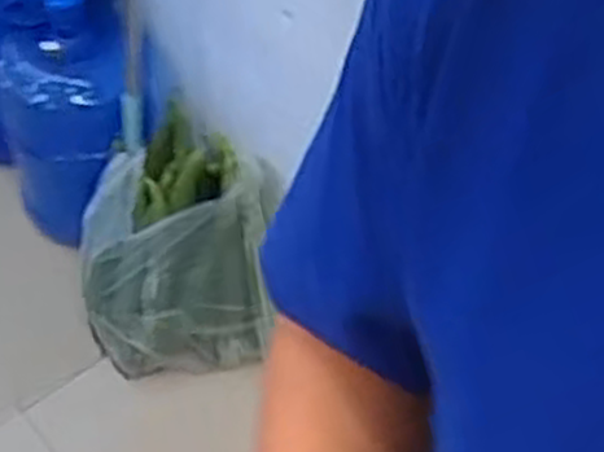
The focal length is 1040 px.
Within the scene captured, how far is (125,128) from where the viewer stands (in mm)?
1597

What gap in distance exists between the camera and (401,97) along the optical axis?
0.29 m

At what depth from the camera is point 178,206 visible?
62.31 inches

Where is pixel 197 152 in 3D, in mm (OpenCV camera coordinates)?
(-163, -115, 1608)

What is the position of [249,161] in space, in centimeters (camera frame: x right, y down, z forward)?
(-8.2, -10.0, 160.1)

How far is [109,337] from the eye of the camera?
1.61 metres

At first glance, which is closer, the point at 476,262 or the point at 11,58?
the point at 476,262

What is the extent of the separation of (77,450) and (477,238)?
148.7cm

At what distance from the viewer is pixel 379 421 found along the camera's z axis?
0.42m

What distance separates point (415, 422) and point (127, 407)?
1.32 m

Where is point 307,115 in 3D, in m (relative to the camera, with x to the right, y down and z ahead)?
(0.007, -0.161, 1.527)

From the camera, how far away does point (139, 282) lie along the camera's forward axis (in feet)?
5.20

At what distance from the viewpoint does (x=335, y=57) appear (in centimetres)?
144.4

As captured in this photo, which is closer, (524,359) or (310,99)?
(524,359)

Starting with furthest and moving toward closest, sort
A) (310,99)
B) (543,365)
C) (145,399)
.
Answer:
(145,399)
(310,99)
(543,365)

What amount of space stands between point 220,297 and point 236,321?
53 millimetres

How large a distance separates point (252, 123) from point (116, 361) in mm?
446

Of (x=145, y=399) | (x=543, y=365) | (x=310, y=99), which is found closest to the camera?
(x=543, y=365)

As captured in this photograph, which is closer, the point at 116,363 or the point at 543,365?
the point at 543,365

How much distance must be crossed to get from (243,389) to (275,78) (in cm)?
55.9

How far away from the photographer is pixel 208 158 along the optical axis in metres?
1.60

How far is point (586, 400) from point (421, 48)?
3.91 inches

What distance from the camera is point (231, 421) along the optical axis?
1.76m
